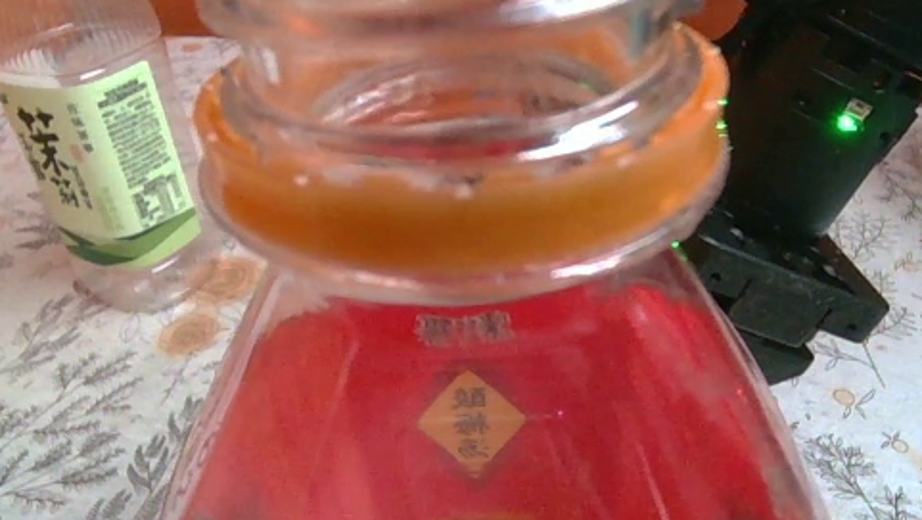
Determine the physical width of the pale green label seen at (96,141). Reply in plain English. I'd put it at 61 mm.
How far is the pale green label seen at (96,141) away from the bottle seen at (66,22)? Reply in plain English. Looks like 47 mm.
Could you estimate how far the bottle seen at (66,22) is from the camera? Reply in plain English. 288 mm, roughly.
